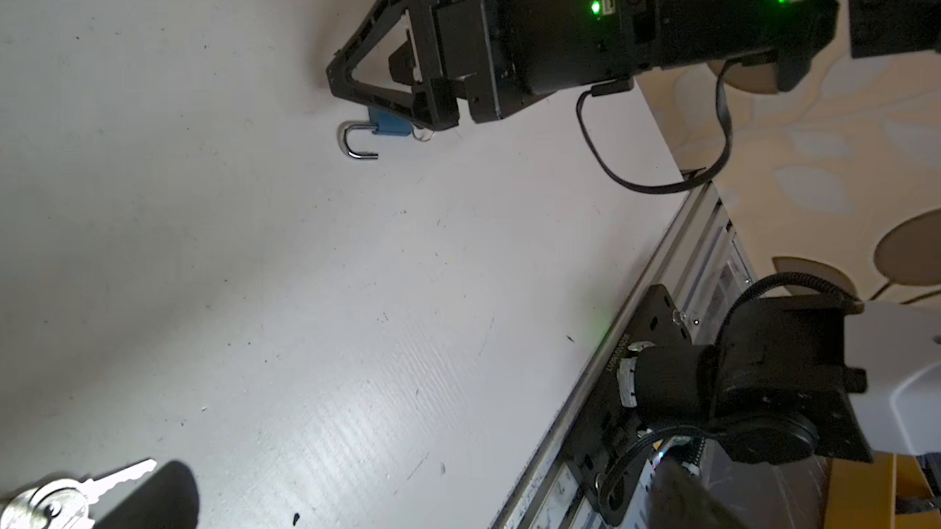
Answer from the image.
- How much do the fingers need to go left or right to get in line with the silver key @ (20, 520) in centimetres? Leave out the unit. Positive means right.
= -14.2
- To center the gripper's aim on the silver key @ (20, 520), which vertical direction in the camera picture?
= down
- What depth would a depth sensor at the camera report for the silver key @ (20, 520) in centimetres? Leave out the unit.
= 15.8
